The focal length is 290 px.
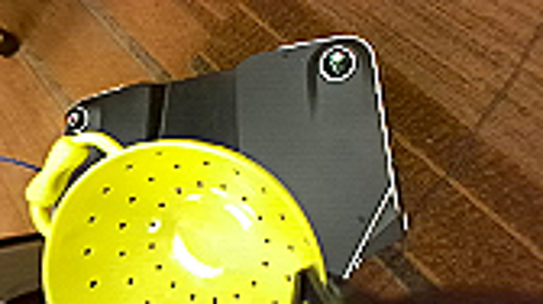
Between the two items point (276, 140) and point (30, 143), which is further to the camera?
point (30, 143)

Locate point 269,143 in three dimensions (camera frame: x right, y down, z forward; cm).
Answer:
(-0.1, -1.3, 45.8)

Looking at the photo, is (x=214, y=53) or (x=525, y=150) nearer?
(x=525, y=150)

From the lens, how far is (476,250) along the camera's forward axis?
59.2cm

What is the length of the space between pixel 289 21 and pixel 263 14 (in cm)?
8.2

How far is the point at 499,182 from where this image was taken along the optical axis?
595mm

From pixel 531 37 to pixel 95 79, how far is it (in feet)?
3.976

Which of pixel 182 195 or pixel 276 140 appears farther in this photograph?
pixel 276 140

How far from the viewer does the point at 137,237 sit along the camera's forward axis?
143 millimetres

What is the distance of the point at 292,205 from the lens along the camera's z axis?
14.0 centimetres

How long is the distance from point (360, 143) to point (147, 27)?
85.0 centimetres

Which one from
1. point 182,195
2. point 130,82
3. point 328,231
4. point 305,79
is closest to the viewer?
point 182,195

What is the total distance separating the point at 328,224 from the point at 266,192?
0.287 meters

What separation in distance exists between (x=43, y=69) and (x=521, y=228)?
1.513m

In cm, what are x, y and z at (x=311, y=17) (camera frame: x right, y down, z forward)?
(10.7, -35.2, 76.4)

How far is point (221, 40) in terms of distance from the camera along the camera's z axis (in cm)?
84.9

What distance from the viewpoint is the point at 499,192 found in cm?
59.3

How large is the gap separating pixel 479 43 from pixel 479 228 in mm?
395

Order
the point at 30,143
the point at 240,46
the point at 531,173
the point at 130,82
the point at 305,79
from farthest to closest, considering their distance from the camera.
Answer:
the point at 30,143 → the point at 130,82 → the point at 240,46 → the point at 531,173 → the point at 305,79

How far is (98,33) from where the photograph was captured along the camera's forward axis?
1.018 metres

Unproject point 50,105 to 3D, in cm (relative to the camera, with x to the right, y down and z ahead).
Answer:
(-80.3, -17.1, 106.1)

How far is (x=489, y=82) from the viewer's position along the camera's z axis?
62.2 centimetres

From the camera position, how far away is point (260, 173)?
0.138m
